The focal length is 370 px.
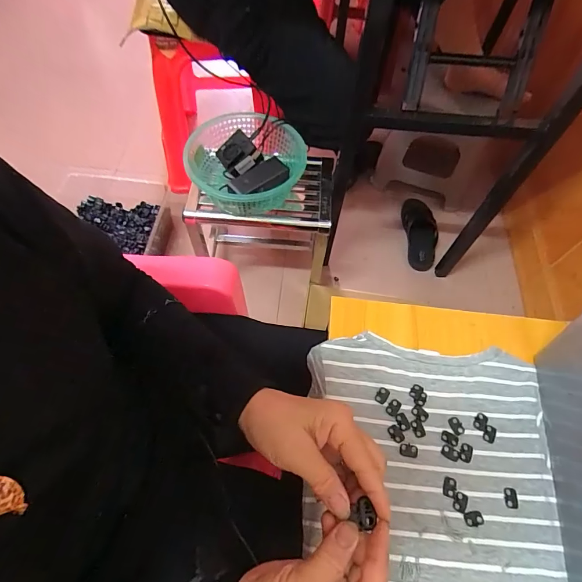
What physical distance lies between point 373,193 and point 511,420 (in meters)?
0.921

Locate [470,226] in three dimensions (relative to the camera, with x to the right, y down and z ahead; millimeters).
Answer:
(453, -162, 928)

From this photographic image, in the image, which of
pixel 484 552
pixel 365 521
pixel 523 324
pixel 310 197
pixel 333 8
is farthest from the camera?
pixel 333 8

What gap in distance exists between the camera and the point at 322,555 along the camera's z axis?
255 millimetres

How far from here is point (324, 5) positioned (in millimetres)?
1545

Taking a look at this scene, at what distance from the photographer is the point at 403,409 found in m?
0.404

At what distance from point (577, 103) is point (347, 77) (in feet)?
1.430

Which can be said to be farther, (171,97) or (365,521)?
(171,97)

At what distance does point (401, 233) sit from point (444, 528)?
919mm

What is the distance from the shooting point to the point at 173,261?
489 mm

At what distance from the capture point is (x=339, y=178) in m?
1.236

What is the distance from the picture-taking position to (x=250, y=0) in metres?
0.755

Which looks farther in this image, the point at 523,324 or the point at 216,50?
the point at 216,50

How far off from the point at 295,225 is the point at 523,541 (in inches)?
24.27

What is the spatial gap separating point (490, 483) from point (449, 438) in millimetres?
54

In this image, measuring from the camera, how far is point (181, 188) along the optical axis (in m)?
1.201

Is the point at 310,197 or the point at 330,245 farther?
the point at 330,245

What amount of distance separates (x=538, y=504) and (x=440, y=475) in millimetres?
97

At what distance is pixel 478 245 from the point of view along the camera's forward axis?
1.150m

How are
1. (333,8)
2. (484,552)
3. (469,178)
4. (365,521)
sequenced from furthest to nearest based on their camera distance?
(333,8) → (469,178) → (484,552) → (365,521)

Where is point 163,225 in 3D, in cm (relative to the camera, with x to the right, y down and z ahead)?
(-39.0, -20.2, 112.3)

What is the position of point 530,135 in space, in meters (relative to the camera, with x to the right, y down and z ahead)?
(0.435, -0.283, 0.668)

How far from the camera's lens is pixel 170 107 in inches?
39.09
